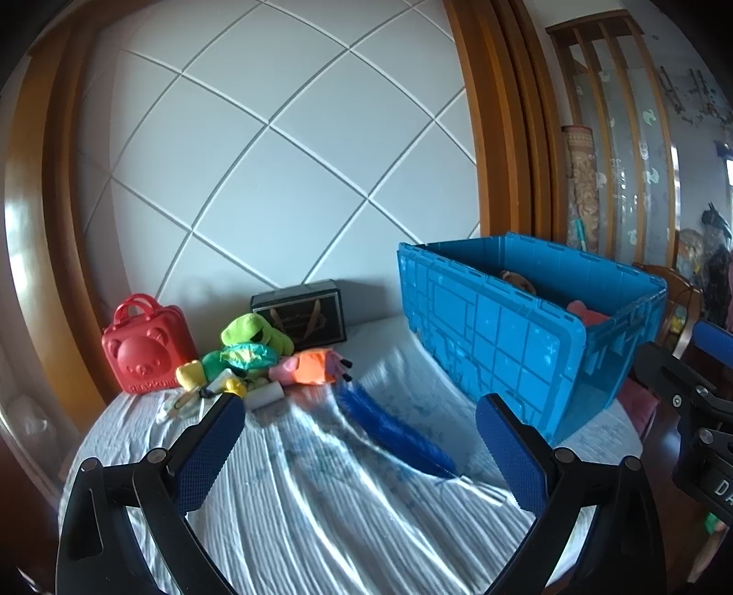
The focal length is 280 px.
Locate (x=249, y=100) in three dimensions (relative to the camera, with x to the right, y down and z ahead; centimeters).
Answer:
(-36.2, -68.7, 67.3)

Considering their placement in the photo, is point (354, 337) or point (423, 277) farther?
point (354, 337)

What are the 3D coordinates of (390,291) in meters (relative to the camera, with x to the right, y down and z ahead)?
(0.106, -0.078, 1.048)

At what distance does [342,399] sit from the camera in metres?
0.622

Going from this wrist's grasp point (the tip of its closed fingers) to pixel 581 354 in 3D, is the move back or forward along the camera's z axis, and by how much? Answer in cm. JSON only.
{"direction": "forward", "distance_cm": 11.3}

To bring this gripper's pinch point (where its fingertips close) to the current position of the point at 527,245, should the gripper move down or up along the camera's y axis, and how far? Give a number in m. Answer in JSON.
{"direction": "up", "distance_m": 0.239}

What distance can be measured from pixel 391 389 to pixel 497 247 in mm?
567

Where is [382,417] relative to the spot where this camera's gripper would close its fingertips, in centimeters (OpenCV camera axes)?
(4.2, 17.4, 40.5)

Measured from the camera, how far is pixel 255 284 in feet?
2.957

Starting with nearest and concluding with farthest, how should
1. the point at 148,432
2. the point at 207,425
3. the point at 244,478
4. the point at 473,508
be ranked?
the point at 207,425
the point at 473,508
the point at 244,478
the point at 148,432

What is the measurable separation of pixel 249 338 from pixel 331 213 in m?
0.488

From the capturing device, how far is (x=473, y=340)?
45.4cm

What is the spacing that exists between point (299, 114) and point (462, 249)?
0.682m

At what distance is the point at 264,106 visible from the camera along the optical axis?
695mm

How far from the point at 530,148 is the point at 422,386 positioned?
1023 millimetres

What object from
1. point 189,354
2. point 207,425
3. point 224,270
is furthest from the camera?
point 224,270

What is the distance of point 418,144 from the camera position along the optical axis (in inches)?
34.67

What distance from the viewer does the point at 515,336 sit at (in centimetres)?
34.6

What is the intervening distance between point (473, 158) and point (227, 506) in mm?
1321

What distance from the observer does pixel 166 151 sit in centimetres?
64.7

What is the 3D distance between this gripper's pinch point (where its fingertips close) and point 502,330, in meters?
0.317

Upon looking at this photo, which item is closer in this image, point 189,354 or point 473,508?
point 473,508

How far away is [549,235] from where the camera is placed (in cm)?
100.5

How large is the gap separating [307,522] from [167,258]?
874mm

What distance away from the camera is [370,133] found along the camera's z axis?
2.707ft

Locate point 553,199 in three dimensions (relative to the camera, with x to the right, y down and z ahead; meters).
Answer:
(0.853, -0.503, 0.969)

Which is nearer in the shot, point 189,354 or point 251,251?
point 189,354
